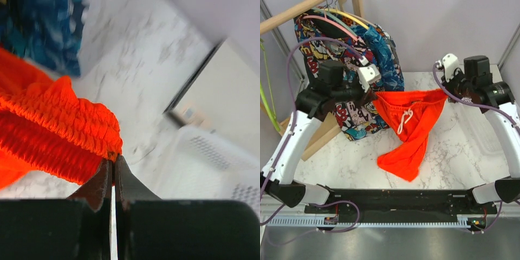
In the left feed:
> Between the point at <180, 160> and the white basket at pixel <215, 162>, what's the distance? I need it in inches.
3.4 in
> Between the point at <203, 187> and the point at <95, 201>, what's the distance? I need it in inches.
20.5 in
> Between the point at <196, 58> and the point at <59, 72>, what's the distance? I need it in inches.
13.7 in
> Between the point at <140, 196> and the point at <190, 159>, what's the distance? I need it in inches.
18.8 in
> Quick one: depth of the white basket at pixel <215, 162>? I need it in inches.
20.6 in
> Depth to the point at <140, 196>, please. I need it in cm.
7.9 cm
